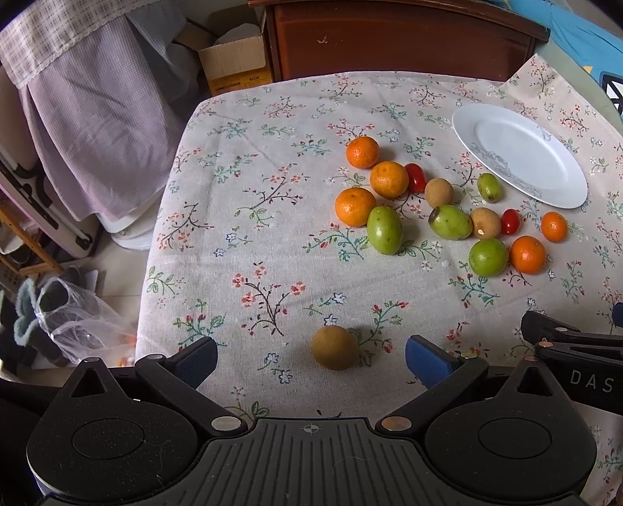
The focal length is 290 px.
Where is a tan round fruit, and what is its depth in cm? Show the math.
Pixel: (334, 345)
Opposite edges: (310, 348), (358, 348)
Apparent size = 358 − 310 = 48 px
Real size ≈ 2.9 cm
Distance = focal length × real size ÷ apparent size = 290 × 2.9 ÷ 48 = 17.5 cm
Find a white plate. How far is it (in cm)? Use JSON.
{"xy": [518, 150], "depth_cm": 28.5}
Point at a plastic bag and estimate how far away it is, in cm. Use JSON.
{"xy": [63, 303], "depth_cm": 40.8}
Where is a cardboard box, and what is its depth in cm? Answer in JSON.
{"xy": [232, 65], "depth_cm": 44.1}
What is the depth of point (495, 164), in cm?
26.0
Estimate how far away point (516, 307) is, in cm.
18.7
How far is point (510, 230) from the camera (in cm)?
21.6
